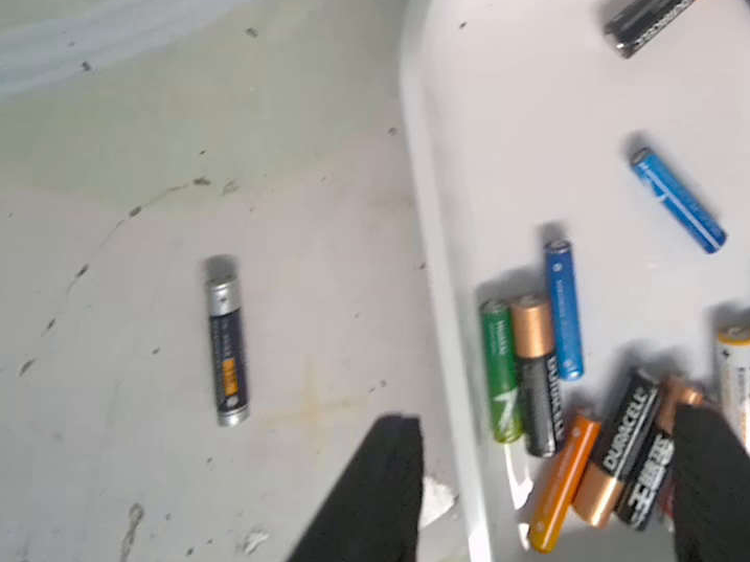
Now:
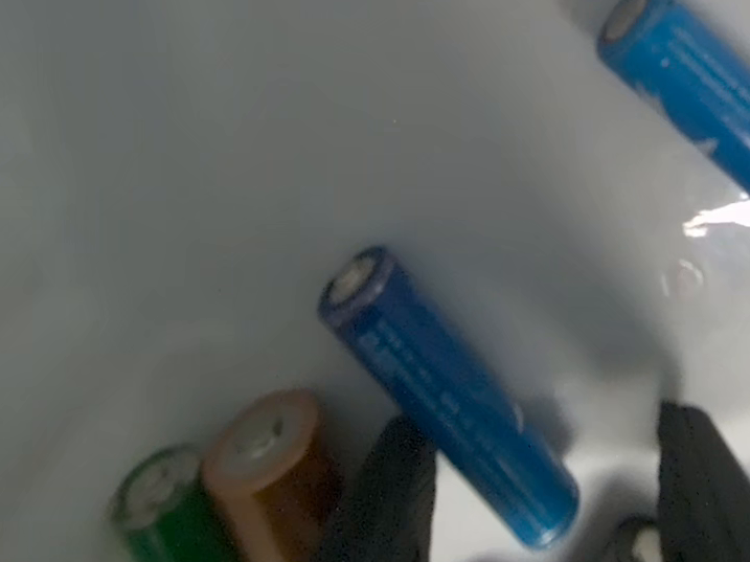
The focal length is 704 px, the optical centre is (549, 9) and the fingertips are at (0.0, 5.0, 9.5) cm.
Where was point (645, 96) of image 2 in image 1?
[642, 182]
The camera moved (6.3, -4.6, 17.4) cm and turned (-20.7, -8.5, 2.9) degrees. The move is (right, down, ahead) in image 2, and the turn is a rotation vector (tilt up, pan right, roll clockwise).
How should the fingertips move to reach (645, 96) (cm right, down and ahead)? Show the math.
In image 1: (642, 182)
Lens distortion: small, but non-square pixels can throw off triangulation
Estimated depth ≈ 7.7 cm
Right of the camera = (x − centre x) × depth / focal length = (645 − 549) × 7.7 / 704 = 1.1 cm
Down from the camera = (y − centre y) × depth / focal length = (96 − 9) × 7.7 / 704 = 1.0 cm
From the fingertips = (right, down, depth) − fingertips = (1.1, 1.0, 7.7) − (0.0, 5.0, 9.5) = (1.1, -4.0, -1.8) cm
Would the fingertips close on that exact spot? no
